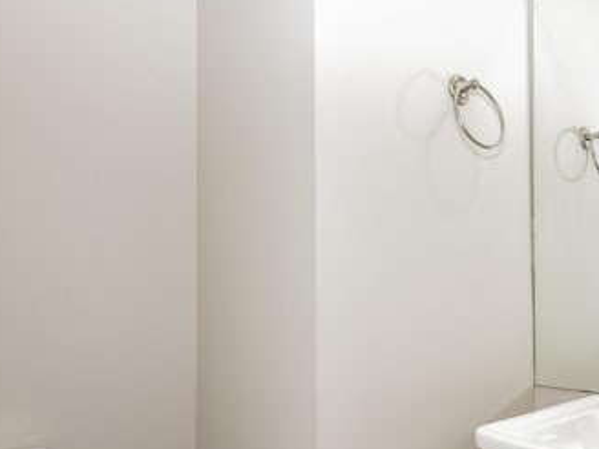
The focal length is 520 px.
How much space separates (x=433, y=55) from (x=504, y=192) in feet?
1.23

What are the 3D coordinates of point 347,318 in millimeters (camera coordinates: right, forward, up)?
(98, 980, -183)

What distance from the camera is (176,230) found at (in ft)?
4.92

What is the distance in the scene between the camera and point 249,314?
120cm

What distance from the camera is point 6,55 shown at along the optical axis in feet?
4.43

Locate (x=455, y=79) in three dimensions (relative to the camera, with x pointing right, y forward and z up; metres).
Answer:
(0.36, 1.17, 0.33)

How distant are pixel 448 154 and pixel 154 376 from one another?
37.6 inches

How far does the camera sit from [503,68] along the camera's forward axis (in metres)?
1.30

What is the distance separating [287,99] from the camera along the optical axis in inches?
43.4

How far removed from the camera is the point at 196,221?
5.00 ft

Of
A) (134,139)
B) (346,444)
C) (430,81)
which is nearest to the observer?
(346,444)

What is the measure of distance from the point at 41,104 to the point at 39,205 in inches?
9.4

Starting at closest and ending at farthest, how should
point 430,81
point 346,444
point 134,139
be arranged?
point 346,444
point 430,81
point 134,139

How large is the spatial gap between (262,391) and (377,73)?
28.2 inches

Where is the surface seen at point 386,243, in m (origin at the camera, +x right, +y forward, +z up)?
(0.18, 1.05, -0.04)

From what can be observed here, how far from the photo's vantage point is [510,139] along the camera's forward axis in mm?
1291

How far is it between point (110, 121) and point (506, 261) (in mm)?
1072

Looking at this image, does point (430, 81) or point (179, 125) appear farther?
point (179, 125)

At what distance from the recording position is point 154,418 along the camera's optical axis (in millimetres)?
1403

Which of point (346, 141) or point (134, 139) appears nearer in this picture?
point (346, 141)

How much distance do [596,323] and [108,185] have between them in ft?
4.23

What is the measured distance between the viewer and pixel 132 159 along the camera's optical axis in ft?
4.79

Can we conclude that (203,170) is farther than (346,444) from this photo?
Yes
